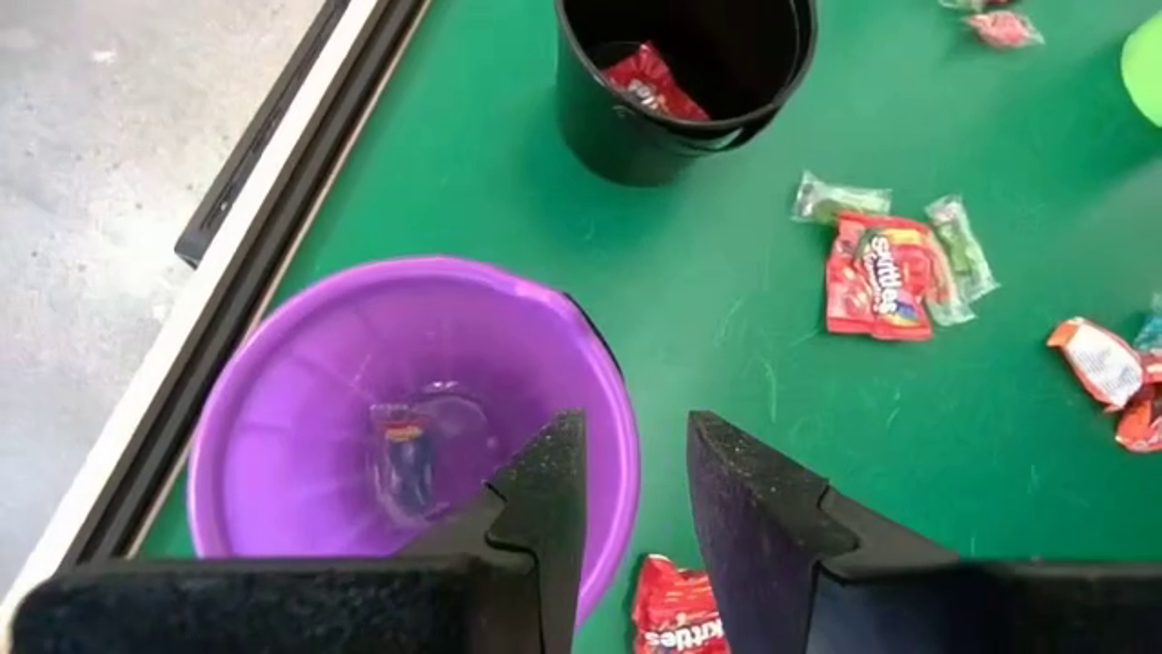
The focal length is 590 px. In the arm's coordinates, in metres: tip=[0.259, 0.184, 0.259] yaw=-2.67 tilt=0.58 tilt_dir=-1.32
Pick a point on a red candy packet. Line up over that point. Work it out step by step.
Red candy packet: at (676, 609)
Where the gripper would land: (543, 453)
Error right in the image ≈ 0.080 m
Error up in the image ≈ -0.092 m
Image right, in the arm's axes = (cos(yaw), sin(yaw)) = (cos(-2.67), sin(-2.67)) = (-0.891, -0.454)
Image up, in the arm's axes = (-sin(yaw), cos(yaw)) = (0.454, -0.891)
Move = error right × image right + error up × image up = 0.080 × (-0.891, -0.454) + (-0.092) × (0.454, -0.891) = (-0.113, 0.046) m
Target = tip + move = (0.259, 0.184) + (-0.113, 0.046) = (0.146, 0.230) m
Length of the move = √((-0.113)² + 0.046²) = 0.122 m
Lined up before the move (within 0.02 m)? 0.122 ≥ 0.02, so no
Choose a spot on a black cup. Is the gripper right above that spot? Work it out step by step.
Black cup: at (736, 44)
Where the gripper would land: (543, 453)
Error right in the image ≈ 0.117 m
Error up in the image ≈ 0.258 m
Image right, in the arm's axes = (cos(yaw), sin(yaw)) = (cos(-2.67), sin(-2.67)) = (-0.891, -0.454)
Image up, in the arm's axes = (-sin(yaw), cos(yaw)) = (0.454, -0.891)
Move = error right × image right + error up × image up = 0.117 × (-0.891, -0.454) + 0.258 × (0.454, -0.891) = (0.013, -0.283) m
Target = tip + move = (0.259, 0.184) + (0.013, -0.283) = (0.272, -0.099) m
Length of the move = √(0.013² + (-0.283)²) = 0.283 m
Lined up (within 0.02 m)? 0.283 ≥ 0.02, so no
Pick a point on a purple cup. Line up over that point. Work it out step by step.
Purple cup: at (442, 335)
Where the gripper would land: (543, 453)
Error right in the image ≈ -0.058 m
Error up in the image ≈ 0.059 m
Image right, in the arm's axes = (cos(yaw), sin(yaw)) = (cos(-2.67), sin(-2.67)) = (-0.891, -0.454)
Image up, in the arm's axes = (-sin(yaw), cos(yaw)) = (0.454, -0.891)
Move = error right × image right + error up × image up = -0.058 × (-0.891, -0.454) + 0.059 × (0.454, -0.891) = (0.078, -0.026) m
Target = tip + move = (0.259, 0.184) + (0.078, -0.026) = (0.337, 0.158) m
Length of the move = √(0.078² + (-0.026)²) = 0.082 m
Lined up before the move (within 0.02 m)? 0.082 ≥ 0.02, so no
